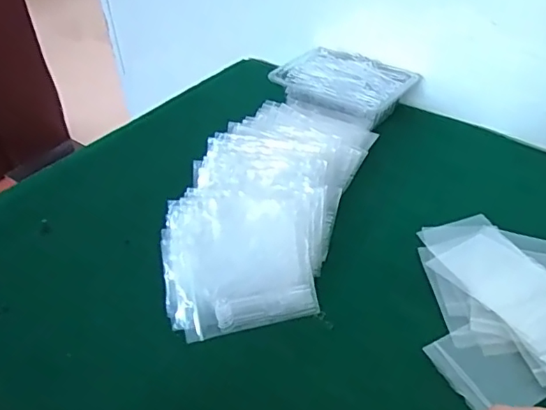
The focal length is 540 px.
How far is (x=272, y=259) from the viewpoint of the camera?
0.48 m

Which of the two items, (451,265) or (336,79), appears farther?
(336,79)

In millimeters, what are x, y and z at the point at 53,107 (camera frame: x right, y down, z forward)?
(-781, -346, 1945)

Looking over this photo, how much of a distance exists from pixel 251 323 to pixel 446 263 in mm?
196

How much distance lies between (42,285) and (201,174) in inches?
10.80

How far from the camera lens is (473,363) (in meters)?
0.44

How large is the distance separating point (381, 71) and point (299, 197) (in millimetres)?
306

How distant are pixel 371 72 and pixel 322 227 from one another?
29.6cm

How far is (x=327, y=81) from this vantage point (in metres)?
0.71

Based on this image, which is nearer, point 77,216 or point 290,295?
point 290,295

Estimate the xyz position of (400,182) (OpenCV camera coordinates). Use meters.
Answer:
(0.215, -0.038, 0.896)

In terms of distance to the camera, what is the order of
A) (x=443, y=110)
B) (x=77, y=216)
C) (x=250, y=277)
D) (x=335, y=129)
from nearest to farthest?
(x=250, y=277)
(x=335, y=129)
(x=77, y=216)
(x=443, y=110)

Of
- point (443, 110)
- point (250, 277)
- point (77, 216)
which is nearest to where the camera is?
point (250, 277)

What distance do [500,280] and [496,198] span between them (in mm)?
440

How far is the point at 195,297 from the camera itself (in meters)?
0.47

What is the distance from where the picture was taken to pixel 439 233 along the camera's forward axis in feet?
1.82

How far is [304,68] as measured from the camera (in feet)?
2.42

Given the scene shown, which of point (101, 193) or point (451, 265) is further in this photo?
point (101, 193)

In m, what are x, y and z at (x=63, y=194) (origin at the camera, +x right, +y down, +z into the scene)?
(-0.253, -0.013, 0.660)

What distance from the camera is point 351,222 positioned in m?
0.89

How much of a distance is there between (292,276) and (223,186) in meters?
0.11

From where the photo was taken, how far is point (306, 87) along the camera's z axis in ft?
2.35

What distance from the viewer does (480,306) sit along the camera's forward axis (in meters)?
0.47
